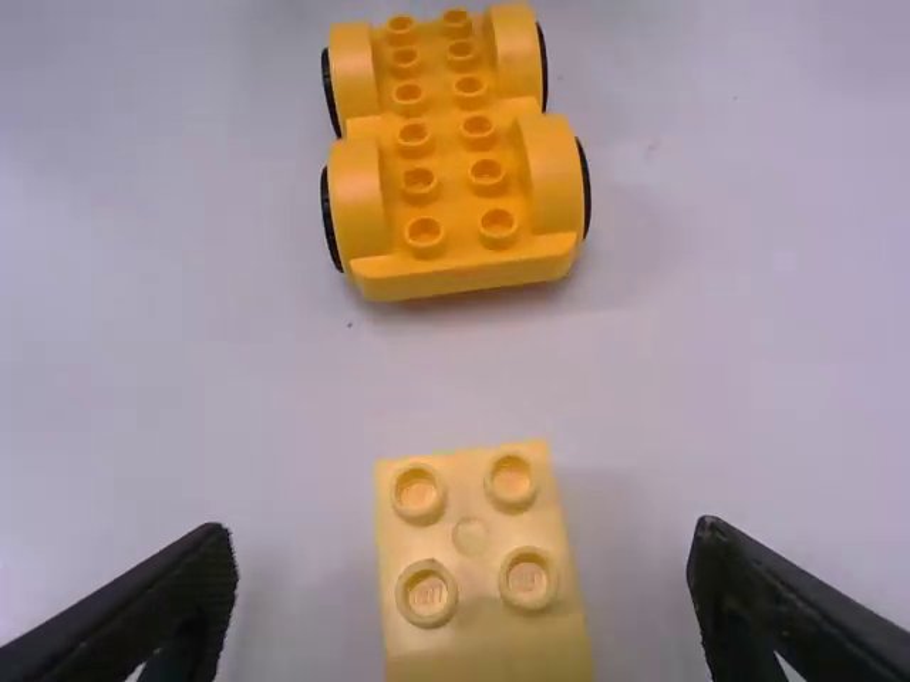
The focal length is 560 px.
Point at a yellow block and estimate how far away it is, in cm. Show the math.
Position in the image: (478, 583)
Edges: (379, 574), (572, 560)
Size in the image = √((572 − 379)² + (574 − 560)²) = 194 px
Actual size ≈ 3.2 cm
Distance = focal length × actual size ÷ size in the image = 560 × 3.2 ÷ 194 = 9.2 cm
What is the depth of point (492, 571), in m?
0.092
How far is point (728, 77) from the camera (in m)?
0.186
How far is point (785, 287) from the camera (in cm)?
14.3
